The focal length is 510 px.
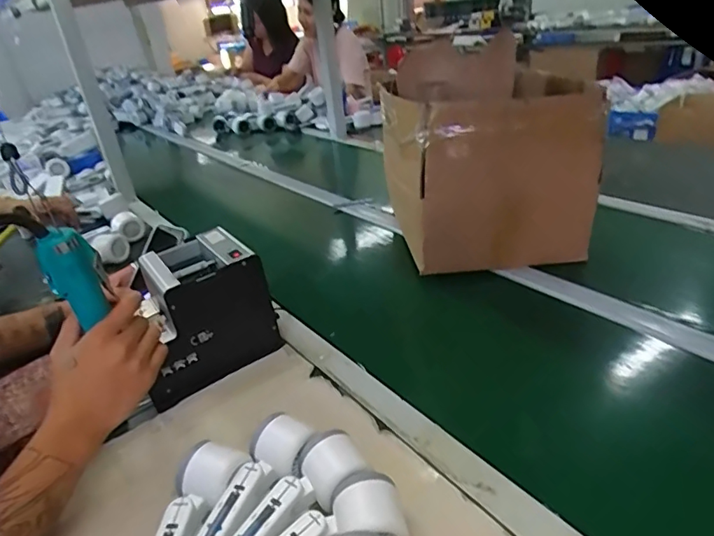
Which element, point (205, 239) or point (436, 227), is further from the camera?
point (436, 227)

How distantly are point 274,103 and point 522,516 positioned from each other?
5.150ft

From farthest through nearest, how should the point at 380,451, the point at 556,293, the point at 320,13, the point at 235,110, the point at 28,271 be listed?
the point at 235,110
the point at 320,13
the point at 28,271
the point at 556,293
the point at 380,451

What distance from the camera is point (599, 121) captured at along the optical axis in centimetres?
70.1

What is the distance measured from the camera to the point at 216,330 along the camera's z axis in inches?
25.68

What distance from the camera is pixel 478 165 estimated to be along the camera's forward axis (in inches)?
28.75

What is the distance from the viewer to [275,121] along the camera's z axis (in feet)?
5.73

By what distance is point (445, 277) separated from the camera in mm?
839

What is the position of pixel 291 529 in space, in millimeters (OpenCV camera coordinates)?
(-54, 216, 419)

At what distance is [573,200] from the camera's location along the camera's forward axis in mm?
761

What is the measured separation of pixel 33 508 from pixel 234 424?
20.9 cm

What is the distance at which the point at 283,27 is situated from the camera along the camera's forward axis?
7.238 ft

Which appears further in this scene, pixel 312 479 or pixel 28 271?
pixel 28 271

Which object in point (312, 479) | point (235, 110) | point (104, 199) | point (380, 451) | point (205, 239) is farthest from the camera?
point (235, 110)

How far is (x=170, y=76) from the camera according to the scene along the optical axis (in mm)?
2387

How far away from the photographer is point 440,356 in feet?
2.86

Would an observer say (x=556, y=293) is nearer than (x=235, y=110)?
Yes

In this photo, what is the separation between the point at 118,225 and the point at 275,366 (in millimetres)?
604

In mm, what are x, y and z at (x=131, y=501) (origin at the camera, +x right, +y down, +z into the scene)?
(-232, 240, 521)

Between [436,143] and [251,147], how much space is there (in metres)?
1.19

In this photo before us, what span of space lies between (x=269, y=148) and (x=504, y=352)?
4.307 ft

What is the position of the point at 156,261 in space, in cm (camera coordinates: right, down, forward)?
(-27.6, -0.9, 69.7)

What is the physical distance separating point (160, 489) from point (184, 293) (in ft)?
0.71
